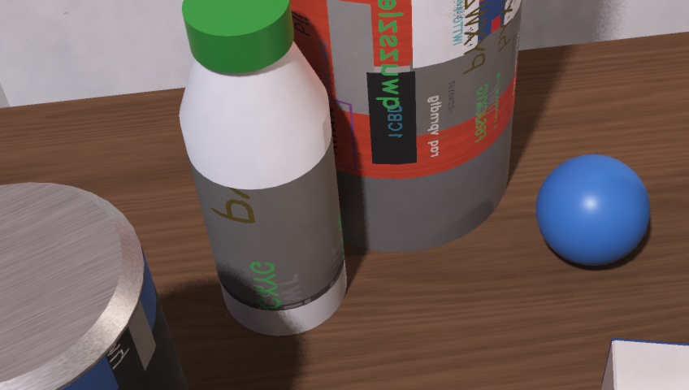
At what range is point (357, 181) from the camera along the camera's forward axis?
1.172ft

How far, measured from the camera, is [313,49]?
321 millimetres

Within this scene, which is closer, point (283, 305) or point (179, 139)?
point (283, 305)

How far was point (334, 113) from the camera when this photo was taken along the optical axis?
1.106 ft

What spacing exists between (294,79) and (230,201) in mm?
45

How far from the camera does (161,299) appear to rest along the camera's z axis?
374 millimetres

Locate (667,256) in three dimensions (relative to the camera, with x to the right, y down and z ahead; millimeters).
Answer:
(118, 23, 372)

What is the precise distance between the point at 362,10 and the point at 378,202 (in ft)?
0.277

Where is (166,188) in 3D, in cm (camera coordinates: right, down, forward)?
(-7.2, -0.3, 41.2)

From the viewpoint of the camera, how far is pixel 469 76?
32.7 centimetres

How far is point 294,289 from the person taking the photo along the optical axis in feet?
1.119

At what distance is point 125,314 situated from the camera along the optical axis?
221mm

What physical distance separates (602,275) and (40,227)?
21.2 cm

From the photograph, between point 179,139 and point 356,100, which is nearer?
point 356,100

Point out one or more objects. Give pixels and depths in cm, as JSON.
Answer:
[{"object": "ball", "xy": [592, 210], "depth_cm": 34.4}]

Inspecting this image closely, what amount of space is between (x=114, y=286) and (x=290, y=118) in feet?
0.293

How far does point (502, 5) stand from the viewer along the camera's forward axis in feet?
1.042

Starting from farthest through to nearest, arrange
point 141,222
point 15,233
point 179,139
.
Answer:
point 179,139 > point 141,222 > point 15,233
